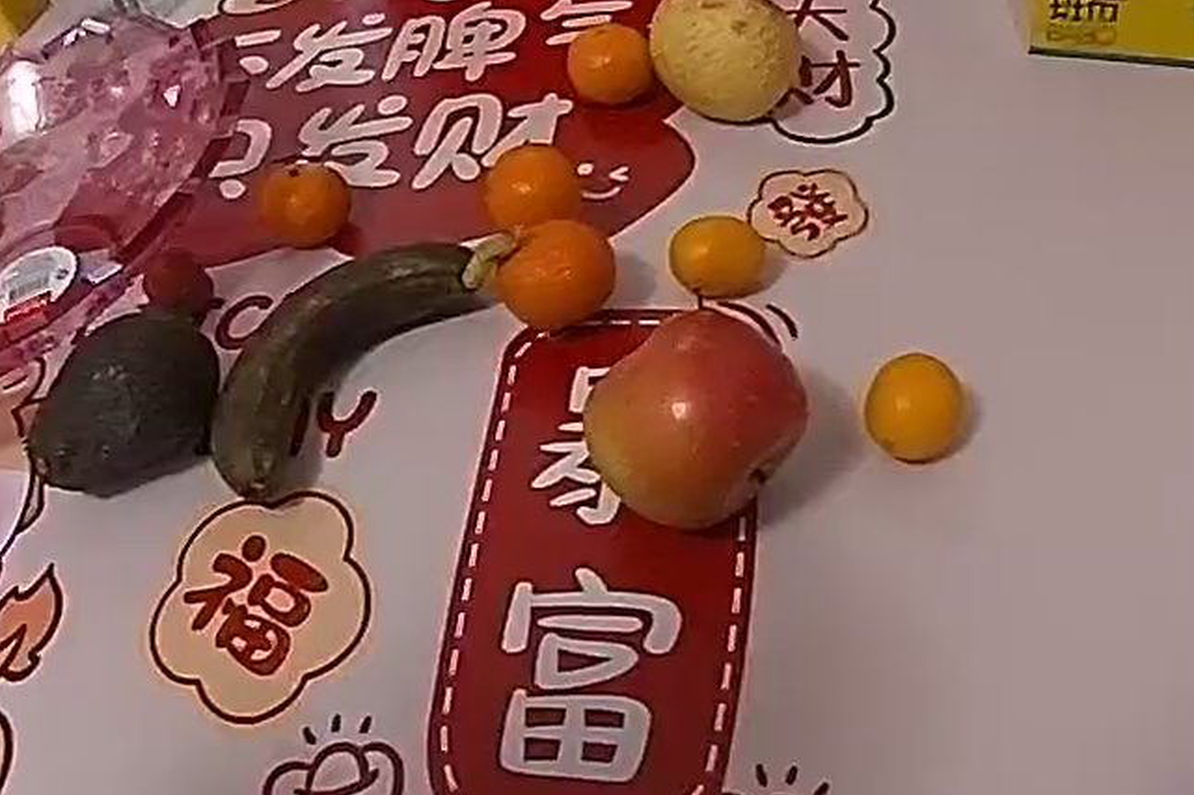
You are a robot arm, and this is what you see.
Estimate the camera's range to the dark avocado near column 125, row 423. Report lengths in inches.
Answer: That's 16.0 in.
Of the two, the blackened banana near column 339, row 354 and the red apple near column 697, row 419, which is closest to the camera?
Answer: The closer one is the red apple.
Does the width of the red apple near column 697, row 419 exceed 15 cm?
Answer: no
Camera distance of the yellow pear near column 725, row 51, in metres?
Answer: Estimated at 0.442 m.
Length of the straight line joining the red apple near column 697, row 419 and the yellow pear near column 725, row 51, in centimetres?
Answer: Around 21.4 cm, point to point.
